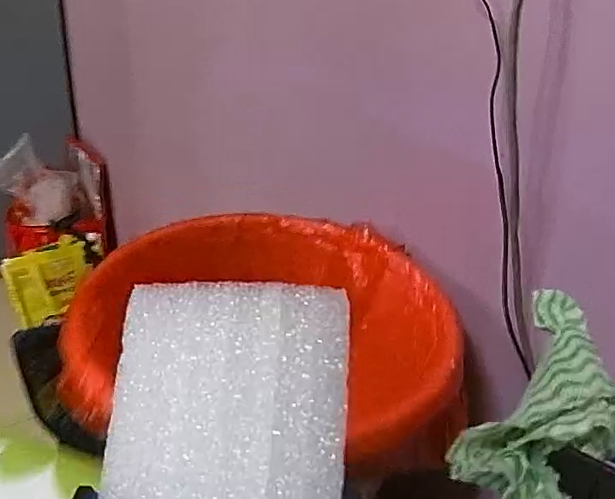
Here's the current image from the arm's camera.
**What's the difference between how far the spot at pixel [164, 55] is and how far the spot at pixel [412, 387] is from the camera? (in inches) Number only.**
17.7

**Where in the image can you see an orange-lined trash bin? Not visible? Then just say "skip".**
[408, 328]

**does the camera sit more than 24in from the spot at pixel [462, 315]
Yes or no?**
no

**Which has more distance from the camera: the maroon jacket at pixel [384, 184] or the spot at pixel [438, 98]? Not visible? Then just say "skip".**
skip

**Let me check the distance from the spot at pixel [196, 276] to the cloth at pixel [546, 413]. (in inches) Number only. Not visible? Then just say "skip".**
13.2

